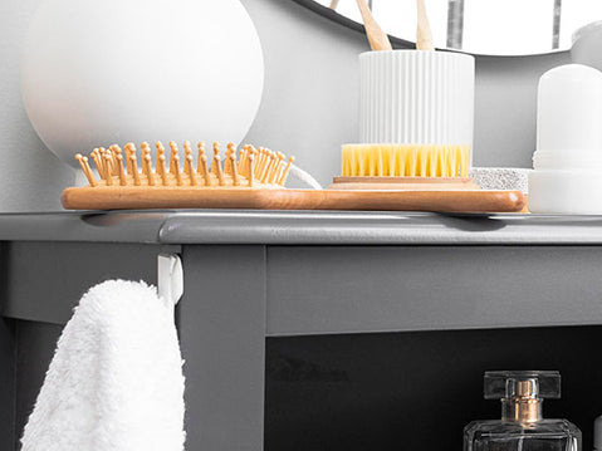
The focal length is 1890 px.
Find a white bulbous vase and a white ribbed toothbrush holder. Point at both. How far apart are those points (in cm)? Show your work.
White bulbous vase: at (141, 21), depth: about 129.0 cm
White ribbed toothbrush holder: at (416, 97), depth: about 145.6 cm
Difference in the image plane: about 18.5 cm
Depth difference = 145.6 - 129.0 = 16.6 cm
Total distance = sqrt(difference in the image plane^2 + depth difference^2) = sqrt(18.5^2 + 16.6^2) = 24.9 cm
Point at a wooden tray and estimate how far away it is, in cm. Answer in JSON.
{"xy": [302, 197], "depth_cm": 116.7}
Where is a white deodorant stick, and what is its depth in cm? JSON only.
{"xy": [572, 145], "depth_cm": 136.1}
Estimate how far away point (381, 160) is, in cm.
131.6
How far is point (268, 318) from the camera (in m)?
1.106
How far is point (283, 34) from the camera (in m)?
1.533
